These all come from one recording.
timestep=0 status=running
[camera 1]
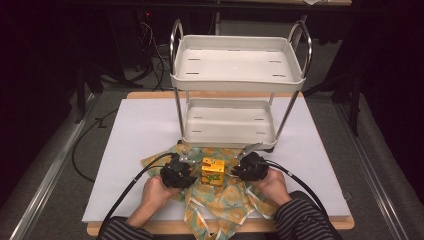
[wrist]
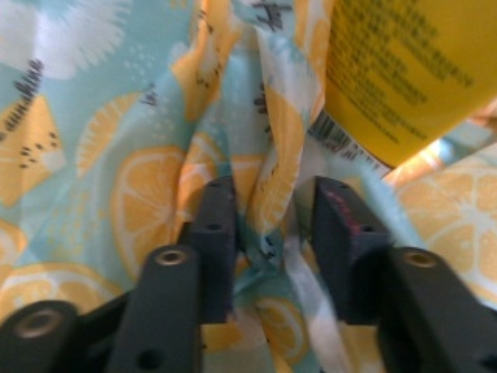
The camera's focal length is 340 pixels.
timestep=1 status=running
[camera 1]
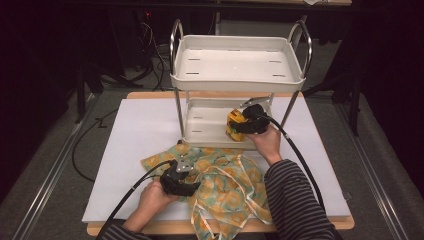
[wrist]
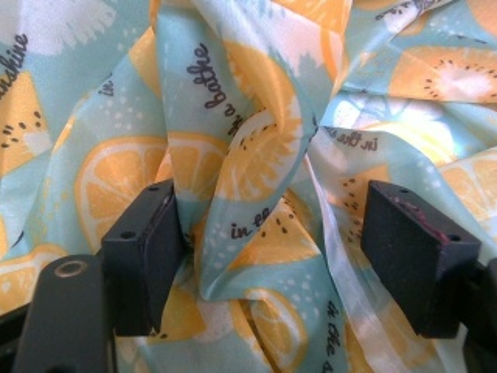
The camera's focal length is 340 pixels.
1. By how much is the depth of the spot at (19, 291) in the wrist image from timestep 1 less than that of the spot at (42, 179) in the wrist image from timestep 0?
23mm
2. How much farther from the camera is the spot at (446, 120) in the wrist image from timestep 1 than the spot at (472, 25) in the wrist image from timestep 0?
59mm
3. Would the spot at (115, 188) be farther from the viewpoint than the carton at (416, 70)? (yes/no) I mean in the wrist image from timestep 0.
yes
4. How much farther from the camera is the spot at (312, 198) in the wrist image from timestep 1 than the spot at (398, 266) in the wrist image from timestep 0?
31mm
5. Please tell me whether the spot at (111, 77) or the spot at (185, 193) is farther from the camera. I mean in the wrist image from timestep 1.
the spot at (111, 77)
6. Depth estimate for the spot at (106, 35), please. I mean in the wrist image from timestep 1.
99mm
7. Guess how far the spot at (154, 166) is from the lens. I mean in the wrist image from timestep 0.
107mm
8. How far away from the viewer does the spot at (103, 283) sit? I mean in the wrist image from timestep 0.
91mm
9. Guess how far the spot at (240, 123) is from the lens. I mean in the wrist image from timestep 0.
86mm
